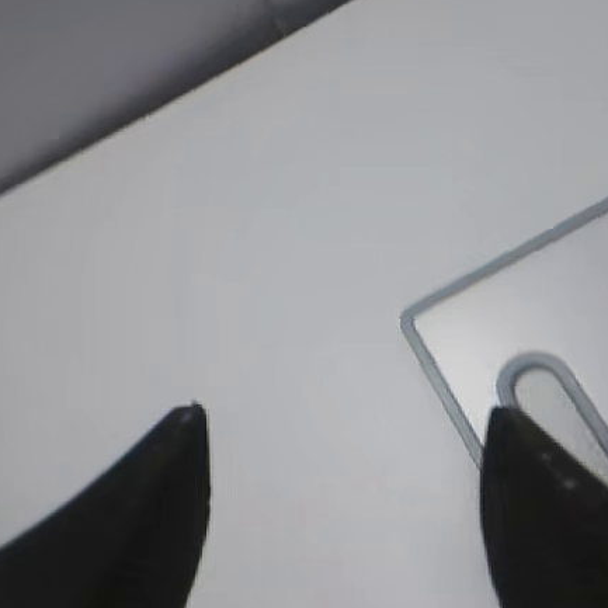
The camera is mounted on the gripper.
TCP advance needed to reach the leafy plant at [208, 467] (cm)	not visible
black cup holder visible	false
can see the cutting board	true
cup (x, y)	can't see any cup
